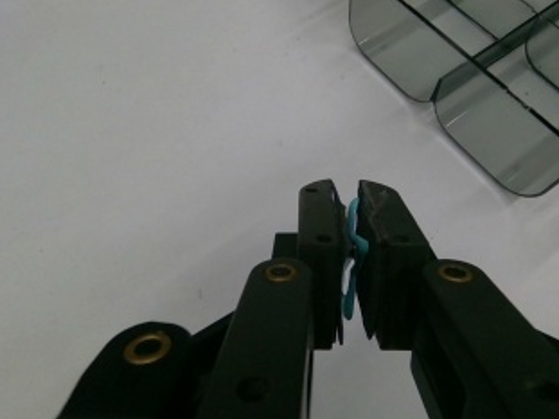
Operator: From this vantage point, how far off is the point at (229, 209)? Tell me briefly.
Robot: Along the camera's viewing axis, the point at (229, 209) is 17.2 centimetres out.
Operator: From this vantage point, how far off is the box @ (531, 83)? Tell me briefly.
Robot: Along the camera's viewing axis, the box @ (531, 83) is 17.7 centimetres out.
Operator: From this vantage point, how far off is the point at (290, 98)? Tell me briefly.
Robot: Along the camera's viewing axis, the point at (290, 98) is 19.0 centimetres out.
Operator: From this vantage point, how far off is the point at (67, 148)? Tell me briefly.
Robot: Along the camera's viewing axis, the point at (67, 148) is 19.2 centimetres out.
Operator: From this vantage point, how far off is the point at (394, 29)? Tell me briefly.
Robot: Along the camera's viewing axis, the point at (394, 29) is 19.7 centimetres out.
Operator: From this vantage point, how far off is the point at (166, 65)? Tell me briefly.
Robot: Along the camera's viewing axis, the point at (166, 65) is 20.5 centimetres out.
